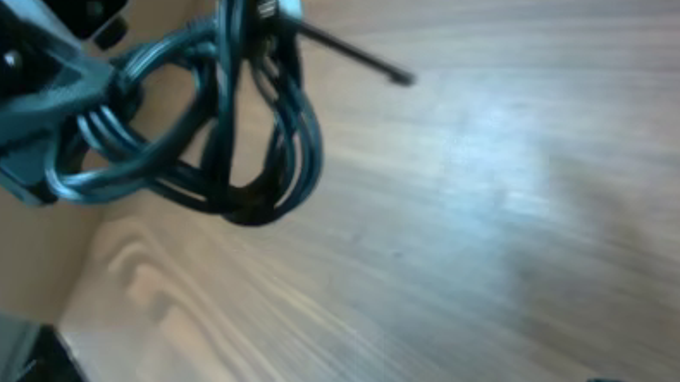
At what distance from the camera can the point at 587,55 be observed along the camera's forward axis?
0.40 m

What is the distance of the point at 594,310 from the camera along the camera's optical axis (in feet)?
1.13

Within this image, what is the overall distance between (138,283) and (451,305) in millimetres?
517

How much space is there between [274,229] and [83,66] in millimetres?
371

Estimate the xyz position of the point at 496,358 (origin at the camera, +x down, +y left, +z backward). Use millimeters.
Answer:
(113, -105, -377)

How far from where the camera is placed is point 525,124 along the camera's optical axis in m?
0.42

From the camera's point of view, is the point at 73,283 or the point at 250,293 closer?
the point at 250,293

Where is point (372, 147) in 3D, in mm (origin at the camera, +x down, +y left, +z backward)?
(-41, -30, -530)

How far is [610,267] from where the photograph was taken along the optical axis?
346 mm

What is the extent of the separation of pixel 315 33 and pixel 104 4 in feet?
1.12

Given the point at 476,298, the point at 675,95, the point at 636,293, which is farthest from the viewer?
the point at 476,298

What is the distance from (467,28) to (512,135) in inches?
4.81

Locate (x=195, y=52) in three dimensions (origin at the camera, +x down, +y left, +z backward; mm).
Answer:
(-55, 58, -221)

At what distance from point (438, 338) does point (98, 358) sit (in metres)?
0.58

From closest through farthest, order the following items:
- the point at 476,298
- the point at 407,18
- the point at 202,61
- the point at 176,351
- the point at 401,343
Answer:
the point at 202,61
the point at 476,298
the point at 401,343
the point at 407,18
the point at 176,351

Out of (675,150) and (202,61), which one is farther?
(675,150)

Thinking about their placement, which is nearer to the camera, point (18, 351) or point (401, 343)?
point (401, 343)

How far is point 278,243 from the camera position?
583 mm

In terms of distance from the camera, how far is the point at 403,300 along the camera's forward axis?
1.463 feet

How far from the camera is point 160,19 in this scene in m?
0.94

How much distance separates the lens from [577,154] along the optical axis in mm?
385

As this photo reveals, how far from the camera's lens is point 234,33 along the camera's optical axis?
0.20 meters

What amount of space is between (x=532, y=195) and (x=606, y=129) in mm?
64
